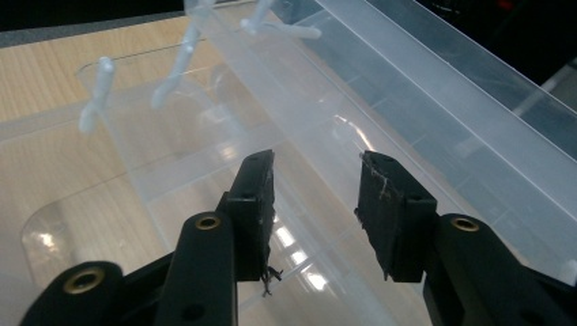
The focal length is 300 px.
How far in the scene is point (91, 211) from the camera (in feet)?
0.935

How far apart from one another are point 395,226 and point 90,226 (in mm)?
296

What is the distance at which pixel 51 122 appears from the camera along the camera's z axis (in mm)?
226

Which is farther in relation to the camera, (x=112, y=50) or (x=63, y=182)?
(x=112, y=50)

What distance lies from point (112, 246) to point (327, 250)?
0.206 meters

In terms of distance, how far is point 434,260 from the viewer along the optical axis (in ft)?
0.237

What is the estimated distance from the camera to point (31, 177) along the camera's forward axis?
0.293 meters

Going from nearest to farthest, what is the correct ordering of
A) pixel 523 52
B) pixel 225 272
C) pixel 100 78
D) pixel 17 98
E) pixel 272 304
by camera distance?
1. pixel 225 272
2. pixel 100 78
3. pixel 272 304
4. pixel 17 98
5. pixel 523 52

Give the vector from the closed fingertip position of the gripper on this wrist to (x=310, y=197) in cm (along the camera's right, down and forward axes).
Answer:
(1.7, 3.3, 22.3)

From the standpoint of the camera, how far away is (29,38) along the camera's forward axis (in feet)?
3.451

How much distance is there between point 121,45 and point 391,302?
47.6cm

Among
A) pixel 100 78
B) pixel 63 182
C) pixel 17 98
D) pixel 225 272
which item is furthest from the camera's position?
pixel 17 98

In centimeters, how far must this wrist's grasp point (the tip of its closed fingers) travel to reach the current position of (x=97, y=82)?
17.9

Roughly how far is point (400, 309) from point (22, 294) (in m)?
0.308

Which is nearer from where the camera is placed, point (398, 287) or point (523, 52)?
point (398, 287)

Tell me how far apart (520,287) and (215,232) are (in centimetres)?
5.9

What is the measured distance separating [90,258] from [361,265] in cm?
25.5

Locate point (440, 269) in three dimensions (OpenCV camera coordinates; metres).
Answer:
(0.036, 0.026, 0.070)

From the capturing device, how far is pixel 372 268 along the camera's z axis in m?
0.303

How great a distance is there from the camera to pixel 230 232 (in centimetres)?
6.7

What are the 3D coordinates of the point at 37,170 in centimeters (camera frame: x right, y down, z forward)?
(-25.5, 0.8, 29.8)

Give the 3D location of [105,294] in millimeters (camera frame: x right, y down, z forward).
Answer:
(-32, 23, 52)

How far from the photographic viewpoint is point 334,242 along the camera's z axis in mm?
311

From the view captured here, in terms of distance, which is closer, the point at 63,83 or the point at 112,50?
the point at 63,83

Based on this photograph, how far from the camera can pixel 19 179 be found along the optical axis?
0.943ft

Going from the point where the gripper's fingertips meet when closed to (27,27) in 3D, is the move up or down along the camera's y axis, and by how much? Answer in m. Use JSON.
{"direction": "up", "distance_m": 0.498}

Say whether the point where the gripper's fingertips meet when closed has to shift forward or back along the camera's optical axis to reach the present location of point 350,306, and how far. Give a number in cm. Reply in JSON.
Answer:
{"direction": "forward", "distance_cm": 16.6}
